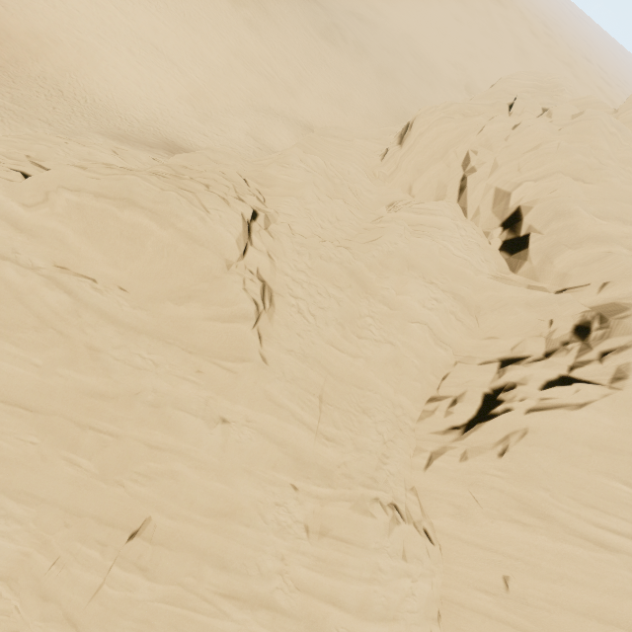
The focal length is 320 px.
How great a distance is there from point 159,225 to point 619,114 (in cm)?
3416

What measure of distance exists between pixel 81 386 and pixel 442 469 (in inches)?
572

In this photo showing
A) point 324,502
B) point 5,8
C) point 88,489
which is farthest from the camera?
point 5,8

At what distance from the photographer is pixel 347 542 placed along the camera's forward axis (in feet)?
36.3

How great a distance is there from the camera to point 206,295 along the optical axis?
11117 millimetres

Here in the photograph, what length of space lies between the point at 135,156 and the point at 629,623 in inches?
1161

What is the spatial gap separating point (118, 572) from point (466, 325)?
18.0 m

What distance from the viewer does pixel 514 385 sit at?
550 inches

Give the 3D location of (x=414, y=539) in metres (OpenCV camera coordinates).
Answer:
(3.75, 8.53, 12.05)

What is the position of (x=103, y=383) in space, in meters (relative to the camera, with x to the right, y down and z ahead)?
(-7.82, 2.49, 11.62)

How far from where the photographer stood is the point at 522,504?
11.6 metres

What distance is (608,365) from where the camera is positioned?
41.2 feet

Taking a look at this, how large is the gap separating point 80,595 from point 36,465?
17.1ft

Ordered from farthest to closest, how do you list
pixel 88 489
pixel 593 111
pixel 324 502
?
pixel 593 111 > pixel 88 489 > pixel 324 502

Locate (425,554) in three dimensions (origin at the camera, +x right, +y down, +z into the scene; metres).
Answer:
(4.08, 8.91, 11.80)

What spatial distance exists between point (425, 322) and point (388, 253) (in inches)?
153

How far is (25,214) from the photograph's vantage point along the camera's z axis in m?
12.0

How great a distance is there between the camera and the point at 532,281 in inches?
675

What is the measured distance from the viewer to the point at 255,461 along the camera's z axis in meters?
11.0

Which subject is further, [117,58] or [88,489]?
[117,58]

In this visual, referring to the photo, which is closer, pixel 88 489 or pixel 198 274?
pixel 198 274

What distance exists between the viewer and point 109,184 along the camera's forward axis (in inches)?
419

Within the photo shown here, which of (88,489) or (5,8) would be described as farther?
(5,8)
